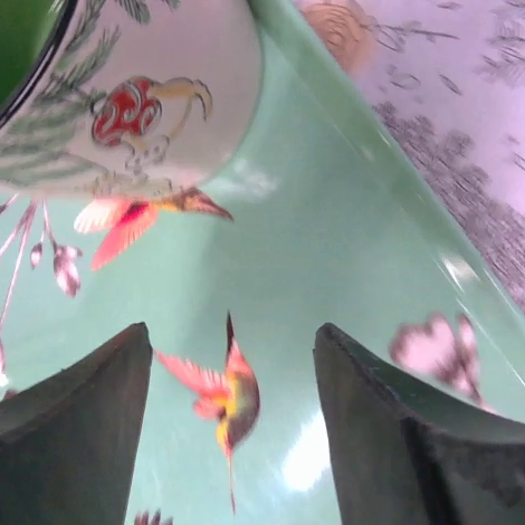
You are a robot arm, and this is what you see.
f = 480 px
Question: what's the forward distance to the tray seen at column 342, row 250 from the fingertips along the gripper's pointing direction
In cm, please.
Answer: Around 4.1 cm to go.

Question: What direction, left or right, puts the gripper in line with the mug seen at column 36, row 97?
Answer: left

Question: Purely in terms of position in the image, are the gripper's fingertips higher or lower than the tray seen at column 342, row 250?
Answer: The gripper's fingertips are lower in the image.

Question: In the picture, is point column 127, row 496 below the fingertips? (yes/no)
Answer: Yes.

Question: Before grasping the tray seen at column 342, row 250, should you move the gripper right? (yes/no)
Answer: yes

